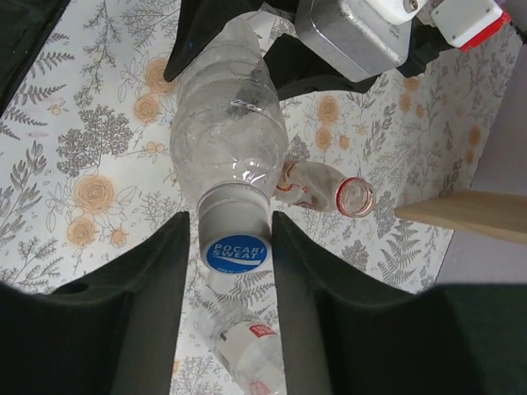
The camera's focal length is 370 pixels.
### Report the distance the bottle at <229, 135> lies ahead of the fingertips along the gripper's heading.
It's 4.2 cm.

